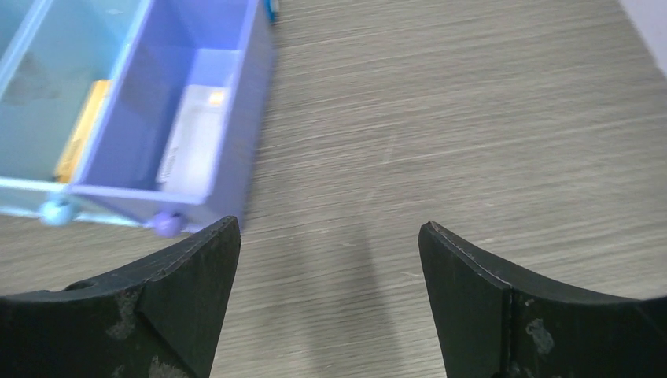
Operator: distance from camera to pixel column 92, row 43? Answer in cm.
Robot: 27.3
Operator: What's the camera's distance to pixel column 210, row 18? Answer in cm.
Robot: 26.6
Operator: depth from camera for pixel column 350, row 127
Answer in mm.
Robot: 273
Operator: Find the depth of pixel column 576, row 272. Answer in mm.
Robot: 227
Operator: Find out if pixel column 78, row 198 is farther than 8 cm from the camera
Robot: Yep.
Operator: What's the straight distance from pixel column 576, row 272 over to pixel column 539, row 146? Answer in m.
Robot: 0.096
